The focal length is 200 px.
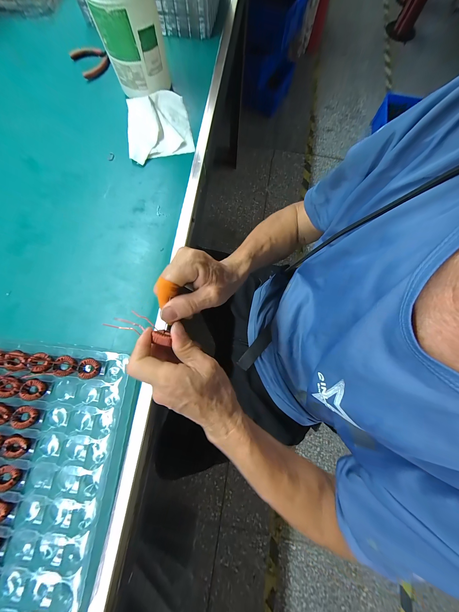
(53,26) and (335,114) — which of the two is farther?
(335,114)

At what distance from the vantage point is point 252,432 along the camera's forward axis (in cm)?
22.3

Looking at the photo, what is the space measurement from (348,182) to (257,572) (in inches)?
52.99

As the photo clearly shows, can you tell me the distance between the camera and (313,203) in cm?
28.9

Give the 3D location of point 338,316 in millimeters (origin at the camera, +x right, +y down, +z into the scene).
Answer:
(122, 12, 226)

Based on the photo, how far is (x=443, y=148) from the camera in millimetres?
159

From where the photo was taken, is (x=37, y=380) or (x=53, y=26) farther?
(x=53, y=26)

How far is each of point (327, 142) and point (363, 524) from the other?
1.79 metres

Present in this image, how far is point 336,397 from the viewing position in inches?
9.51

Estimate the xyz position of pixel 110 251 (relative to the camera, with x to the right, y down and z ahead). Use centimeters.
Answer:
(-19.8, -9.1, 33.6)

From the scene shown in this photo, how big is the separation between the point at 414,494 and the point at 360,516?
0.07 metres

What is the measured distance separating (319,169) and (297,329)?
4.502 feet

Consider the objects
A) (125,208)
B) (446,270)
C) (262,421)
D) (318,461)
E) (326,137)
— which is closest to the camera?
(446,270)

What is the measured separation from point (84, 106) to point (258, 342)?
0.59 meters

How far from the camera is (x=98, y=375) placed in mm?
281

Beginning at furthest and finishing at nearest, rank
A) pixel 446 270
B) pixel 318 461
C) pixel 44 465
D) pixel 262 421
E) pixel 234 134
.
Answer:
pixel 234 134 > pixel 318 461 > pixel 262 421 > pixel 44 465 > pixel 446 270

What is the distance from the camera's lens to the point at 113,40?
32.4cm

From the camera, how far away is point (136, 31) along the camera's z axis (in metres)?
0.32

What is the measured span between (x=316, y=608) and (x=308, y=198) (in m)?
1.40

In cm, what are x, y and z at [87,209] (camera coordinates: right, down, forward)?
(-24.5, -16.7, 35.0)

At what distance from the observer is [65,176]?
0.37 metres

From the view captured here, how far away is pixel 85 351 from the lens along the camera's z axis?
282 millimetres
